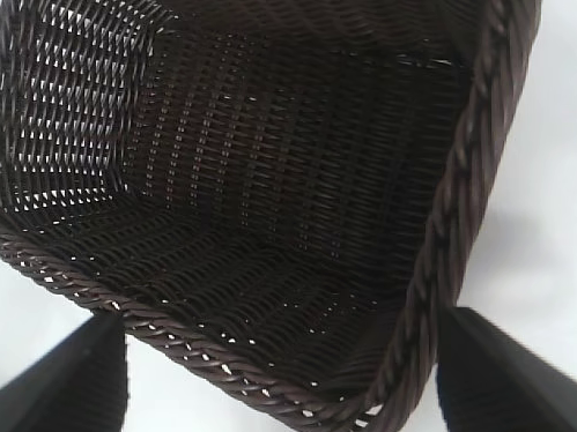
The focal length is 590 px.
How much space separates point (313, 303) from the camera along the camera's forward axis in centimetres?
29.7

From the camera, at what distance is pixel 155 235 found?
0.35m

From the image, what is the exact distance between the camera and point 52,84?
0.36 meters

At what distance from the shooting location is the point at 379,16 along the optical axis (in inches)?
11.02

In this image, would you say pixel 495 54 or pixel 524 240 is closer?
pixel 495 54

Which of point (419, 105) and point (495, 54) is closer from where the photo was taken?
point (495, 54)

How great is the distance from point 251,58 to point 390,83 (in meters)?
0.09

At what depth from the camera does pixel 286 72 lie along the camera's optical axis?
350 millimetres

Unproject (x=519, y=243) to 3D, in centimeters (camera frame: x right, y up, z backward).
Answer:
(10.7, -1.3, -28.2)

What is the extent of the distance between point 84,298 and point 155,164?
13.0 centimetres

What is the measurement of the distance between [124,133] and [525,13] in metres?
0.28

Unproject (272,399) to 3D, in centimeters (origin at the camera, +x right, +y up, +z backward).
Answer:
(-0.6, -6.8, -22.1)

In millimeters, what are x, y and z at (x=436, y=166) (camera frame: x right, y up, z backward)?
(75, 25, -302)

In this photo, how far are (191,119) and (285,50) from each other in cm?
7.6

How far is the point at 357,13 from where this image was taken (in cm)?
28.6

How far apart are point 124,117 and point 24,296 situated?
6.82 inches

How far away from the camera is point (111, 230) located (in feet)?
1.14

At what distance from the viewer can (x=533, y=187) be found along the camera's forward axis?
282 mm

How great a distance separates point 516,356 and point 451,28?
199 mm

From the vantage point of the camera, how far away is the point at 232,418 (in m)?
0.35

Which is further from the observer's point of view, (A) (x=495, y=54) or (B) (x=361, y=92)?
(B) (x=361, y=92)
